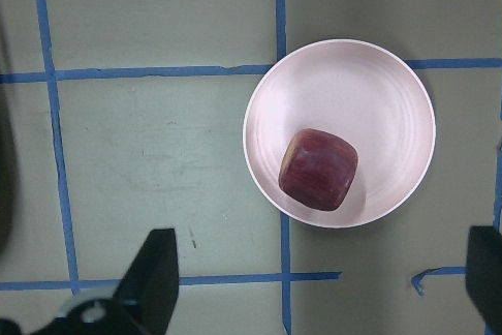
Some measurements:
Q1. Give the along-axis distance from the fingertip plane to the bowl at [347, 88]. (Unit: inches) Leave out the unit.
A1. 14.1

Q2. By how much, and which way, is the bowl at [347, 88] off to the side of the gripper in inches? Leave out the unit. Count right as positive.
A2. +1.8

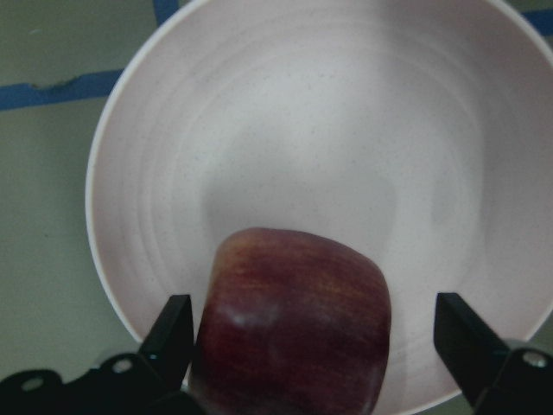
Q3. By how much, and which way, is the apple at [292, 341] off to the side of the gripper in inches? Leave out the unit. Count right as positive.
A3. -0.3

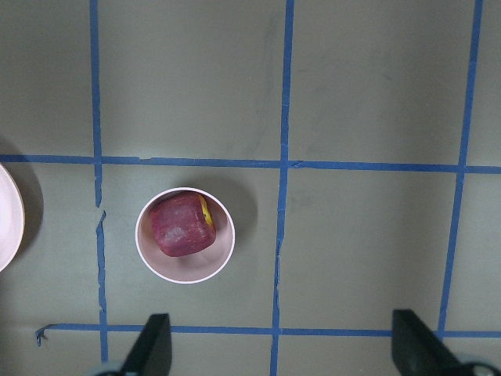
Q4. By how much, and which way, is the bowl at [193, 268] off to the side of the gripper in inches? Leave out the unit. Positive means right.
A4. -3.6

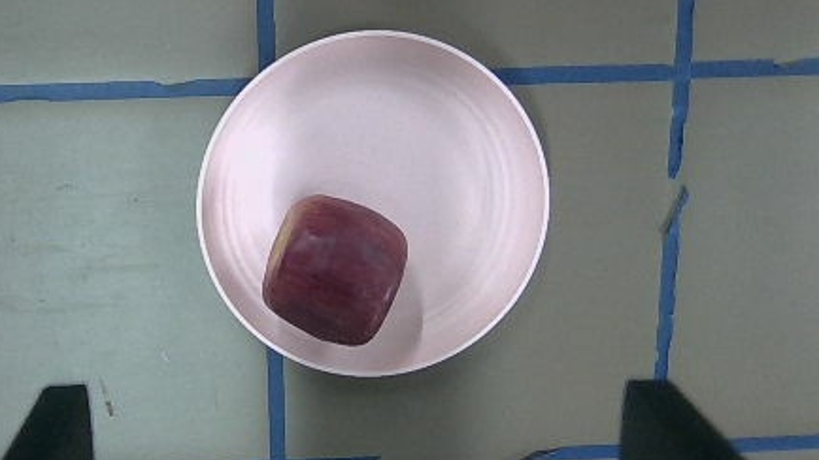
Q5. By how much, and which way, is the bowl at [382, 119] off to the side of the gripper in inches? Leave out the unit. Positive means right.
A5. +1.3

